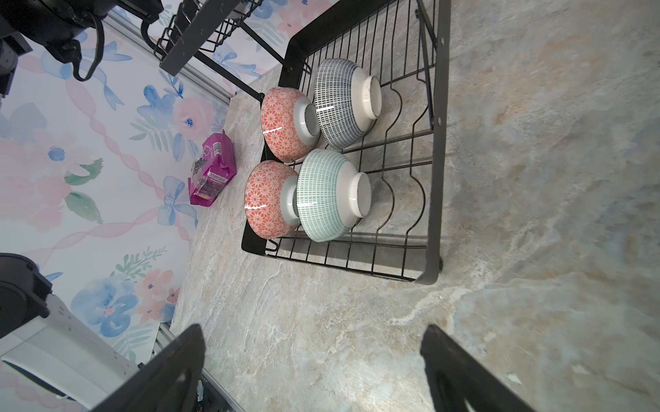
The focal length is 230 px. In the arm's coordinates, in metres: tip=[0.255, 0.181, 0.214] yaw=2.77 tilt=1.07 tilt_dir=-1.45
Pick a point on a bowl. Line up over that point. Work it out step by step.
Bowl: at (333, 191)
Going straight down, the gripper lands at: (445, 327)
Error right in the image ≈ -0.064 m
Error up in the image ≈ 0.126 m
Image right, in the arm's axes = (cos(yaw), sin(yaw)) = (cos(2.77), sin(2.77)) = (-0.932, 0.363)
Image up, in the arm's axes = (-sin(yaw), cos(yaw)) = (-0.363, -0.932)
Move = error right × image right + error up × image up = -0.064 × (-0.932, 0.363) + 0.126 × (-0.363, -0.932) = (0.014, -0.141) m
New position = tip + move = (0.255, 0.181) + (0.014, -0.141) = (0.269, 0.040) m
Length of the move = √(0.014² + (-0.141)²) = 0.142 m
Already lined up (within 0.02 m)? 0.142 ≥ 0.02, so no
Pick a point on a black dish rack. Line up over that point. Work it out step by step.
Black dish rack: at (393, 36)
Going straight down, the gripper lands at: (445, 327)
Error right in the image ≈ 0.009 m (as if seen from straight overhead; perspective puts the point's pixel left of the landing spot)
Error up in the image ≈ 0.396 m
Image right, in the arm's axes = (cos(yaw), sin(yaw)) = (cos(2.77), sin(2.77)) = (-0.932, 0.363)
Image up, in the arm's axes = (-sin(yaw), cos(yaw)) = (-0.363, -0.932)
Move = error right × image right + error up × image up = 0.009 × (-0.932, 0.363) + 0.396 × (-0.363, -0.932) = (-0.152, -0.366) m
New position = tip + move = (0.255, 0.181) + (-0.152, -0.366) = (0.103, -0.185) m
Length of the move = √((-0.152)² + (-0.366)²) = 0.396 m
Already lined up (within 0.02 m)? 0.396 ≥ 0.02, so no
